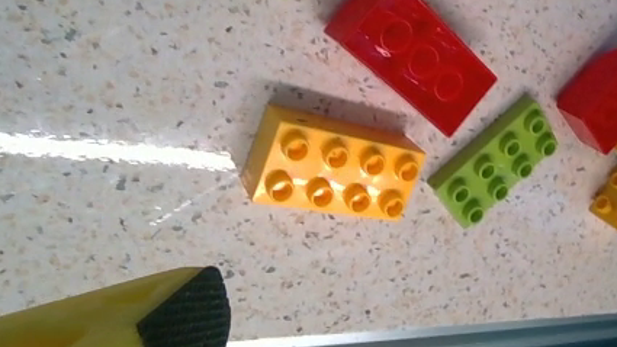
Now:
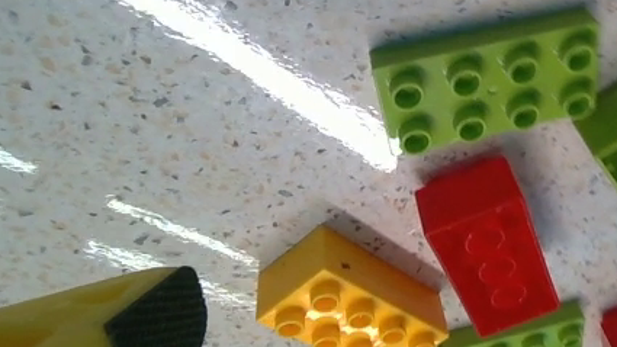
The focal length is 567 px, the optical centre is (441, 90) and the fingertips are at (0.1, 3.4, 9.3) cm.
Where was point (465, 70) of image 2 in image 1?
out of view
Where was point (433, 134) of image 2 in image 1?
out of view
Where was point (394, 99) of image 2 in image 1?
out of view
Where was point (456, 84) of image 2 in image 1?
out of view
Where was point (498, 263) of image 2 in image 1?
[421, 54]
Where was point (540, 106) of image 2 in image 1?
out of view
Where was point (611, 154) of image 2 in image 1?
out of view
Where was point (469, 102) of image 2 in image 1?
out of view
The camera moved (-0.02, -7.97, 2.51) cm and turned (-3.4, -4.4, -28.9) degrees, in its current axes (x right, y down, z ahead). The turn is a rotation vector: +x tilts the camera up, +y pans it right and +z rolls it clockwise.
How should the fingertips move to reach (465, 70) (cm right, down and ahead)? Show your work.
Same point in image 1: out of view, so can't triangulate
Depth ≈ 14.9 cm
Right of the camera = (x - centre x) × depth / focal length = (465 - 441) × 14.9 / 567 = 0.6 cm
Down from the camera = (y - centre y) × depth / focal length = (70 - 90) × 14.9 / 567 = -0.5 cm
From the fingertips = (right, down, depth) - fingertips = (0.6, -0.5, 14.9) - (0.1, 3.4, 9.3) = (0.5, -3.9, 5.6) cm
Between the fingers? no
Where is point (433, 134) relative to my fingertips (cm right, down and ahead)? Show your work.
Same point in image 1: out of view, so can't triangulate
Depth ≈ 16.2 cm
Right of the camera = (x - centre x) × depth / focal length = (433 - 441) × 16.2 / 567 = -0.2 cm
Down from the camera = (y - centre y) × depth / focal length = (134 - 90) × 16.2 / 567 = 1.3 cm
From the fingertips = (right, down, depth) - fingertips = (-0.2, 1.3, 16.2) - (0.1, 3.4, 9.3) = (-0.3, -2.1, 6.9) cm
Between the fingers? no
